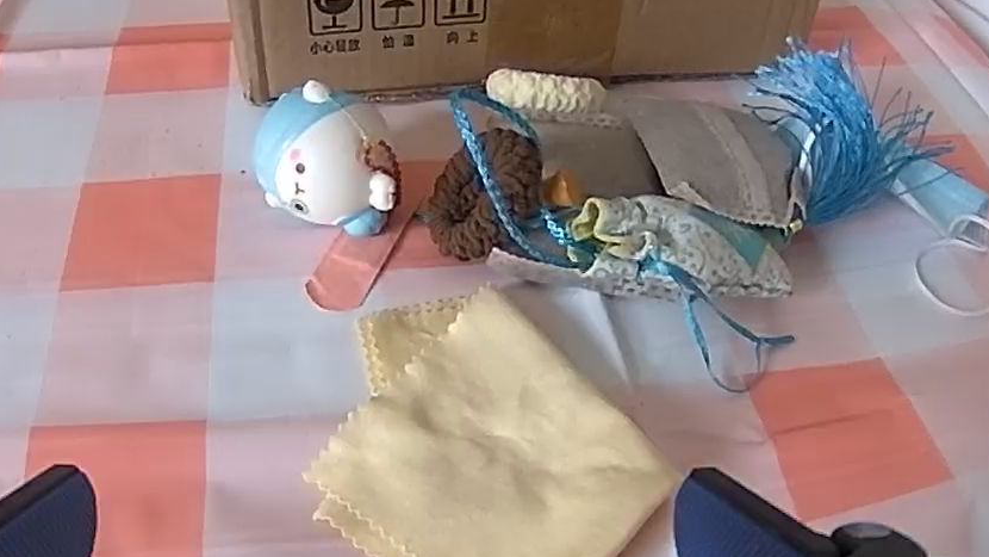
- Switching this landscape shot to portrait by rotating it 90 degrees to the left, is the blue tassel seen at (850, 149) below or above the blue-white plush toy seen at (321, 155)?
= above
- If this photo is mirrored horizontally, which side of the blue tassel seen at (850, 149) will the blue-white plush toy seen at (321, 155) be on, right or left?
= right
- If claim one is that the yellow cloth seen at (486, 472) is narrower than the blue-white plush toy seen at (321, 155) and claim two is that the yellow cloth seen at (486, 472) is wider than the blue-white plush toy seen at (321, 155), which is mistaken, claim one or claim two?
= claim one
